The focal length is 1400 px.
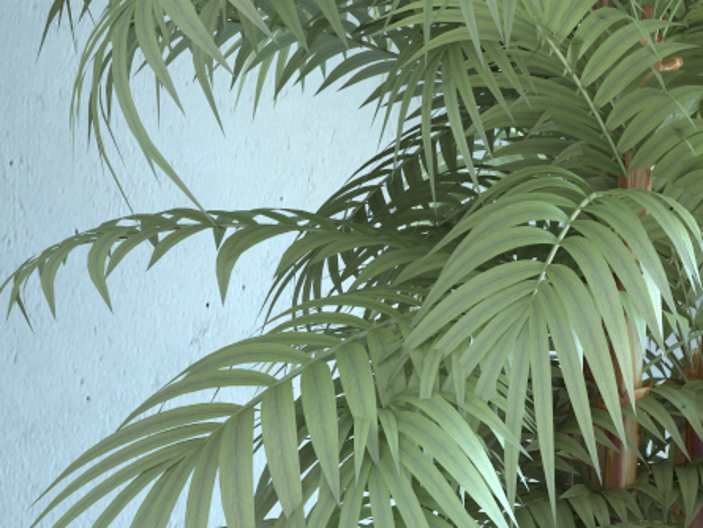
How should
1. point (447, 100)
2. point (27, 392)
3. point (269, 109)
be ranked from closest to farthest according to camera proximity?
point (447, 100) → point (27, 392) → point (269, 109)

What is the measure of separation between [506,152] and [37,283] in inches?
42.6

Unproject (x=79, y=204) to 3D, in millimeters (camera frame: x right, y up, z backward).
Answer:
(-367, 80, -1964)

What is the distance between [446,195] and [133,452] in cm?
48

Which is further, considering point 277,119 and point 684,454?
point 277,119

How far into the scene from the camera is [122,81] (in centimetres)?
70

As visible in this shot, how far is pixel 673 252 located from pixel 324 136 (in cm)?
117

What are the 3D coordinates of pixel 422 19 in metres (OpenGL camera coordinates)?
(0.04, 0.15, -0.86)

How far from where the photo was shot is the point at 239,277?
6.83ft

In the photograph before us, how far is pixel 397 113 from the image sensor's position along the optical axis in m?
2.22

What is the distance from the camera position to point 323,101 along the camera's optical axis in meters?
2.15

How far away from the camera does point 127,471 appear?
74cm

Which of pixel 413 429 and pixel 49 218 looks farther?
pixel 49 218

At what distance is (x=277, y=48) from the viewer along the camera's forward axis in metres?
1.22

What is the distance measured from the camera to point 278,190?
211 cm

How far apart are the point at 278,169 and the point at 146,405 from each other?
4.42 ft

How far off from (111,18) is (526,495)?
1.82 feet

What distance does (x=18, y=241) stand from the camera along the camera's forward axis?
1924 millimetres

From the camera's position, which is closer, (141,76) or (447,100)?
(447,100)

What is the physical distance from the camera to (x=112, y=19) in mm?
742

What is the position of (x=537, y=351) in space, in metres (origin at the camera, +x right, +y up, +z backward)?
(0.10, -0.05, -0.78)

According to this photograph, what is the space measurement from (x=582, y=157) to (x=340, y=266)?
3.83 ft

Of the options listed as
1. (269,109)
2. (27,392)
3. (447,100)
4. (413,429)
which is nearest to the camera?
(413,429)
